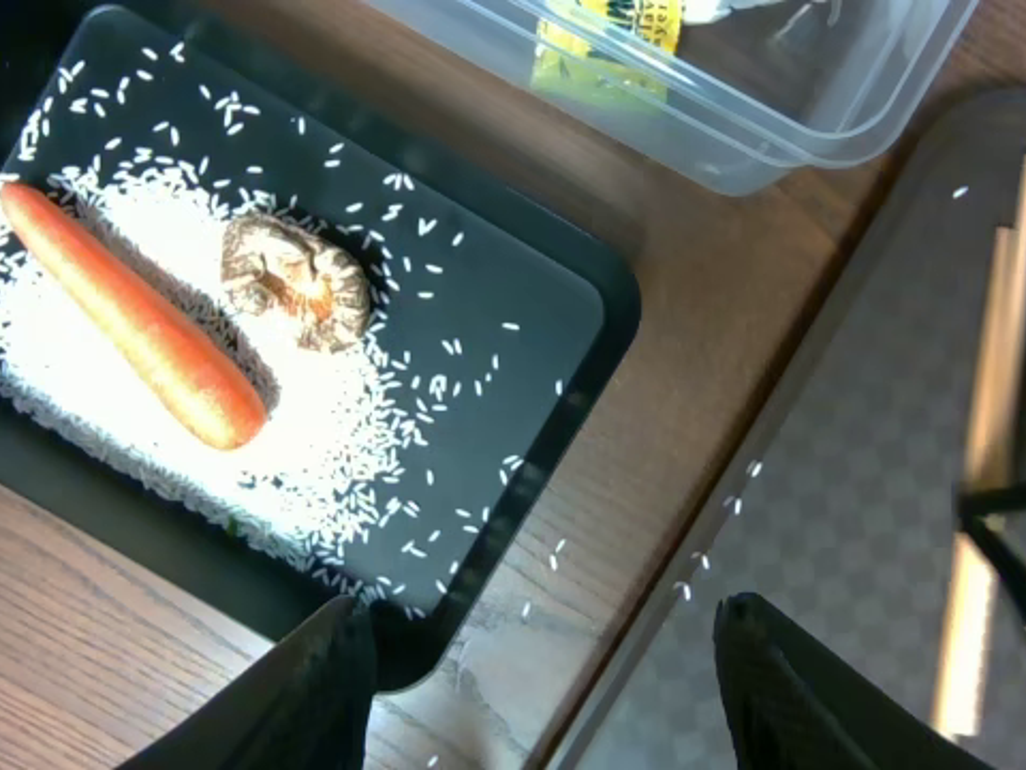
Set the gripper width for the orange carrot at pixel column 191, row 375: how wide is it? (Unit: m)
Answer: 0.024 m
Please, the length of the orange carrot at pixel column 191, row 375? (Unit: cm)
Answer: 13.8 cm
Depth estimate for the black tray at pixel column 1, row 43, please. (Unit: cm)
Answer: 26.6 cm
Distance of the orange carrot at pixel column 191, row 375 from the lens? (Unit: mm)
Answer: 260 mm
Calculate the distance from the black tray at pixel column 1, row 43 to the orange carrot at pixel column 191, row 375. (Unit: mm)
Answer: 150 mm
